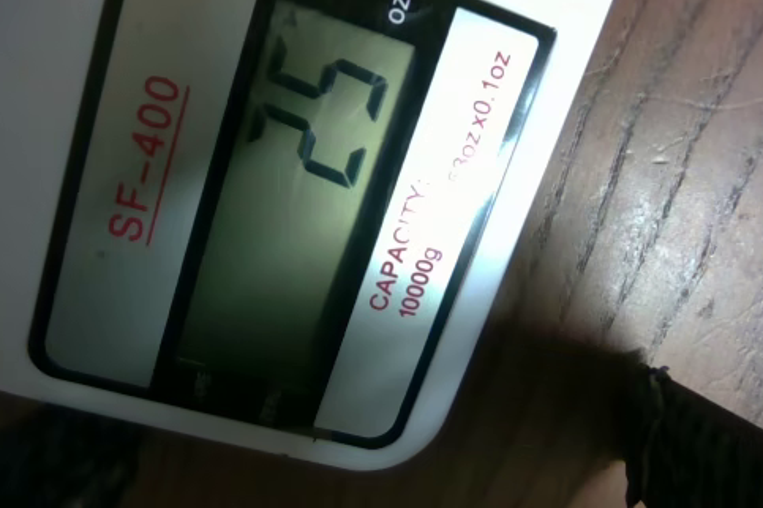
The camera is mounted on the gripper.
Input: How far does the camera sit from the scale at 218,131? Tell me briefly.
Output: 0.070 metres from the camera.
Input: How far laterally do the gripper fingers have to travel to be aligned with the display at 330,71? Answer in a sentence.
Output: That's 0.006 metres left.
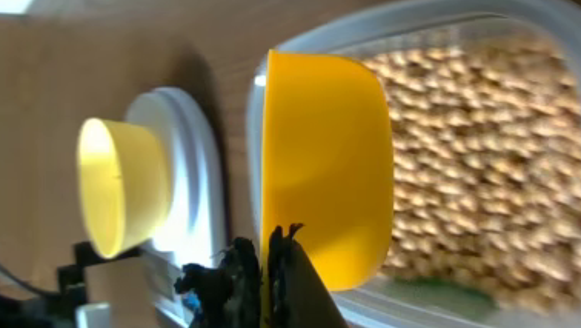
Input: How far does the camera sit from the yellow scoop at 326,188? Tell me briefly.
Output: 0.113 metres from the camera.
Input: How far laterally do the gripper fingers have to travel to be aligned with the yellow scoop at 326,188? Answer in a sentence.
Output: That's 0.018 metres right.
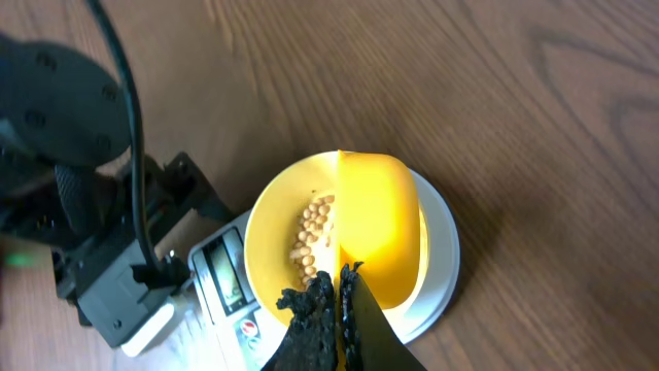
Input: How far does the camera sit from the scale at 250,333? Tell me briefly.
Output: 0.269 metres from the camera.
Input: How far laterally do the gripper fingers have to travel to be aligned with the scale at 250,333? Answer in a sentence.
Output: That's 0.062 metres left.
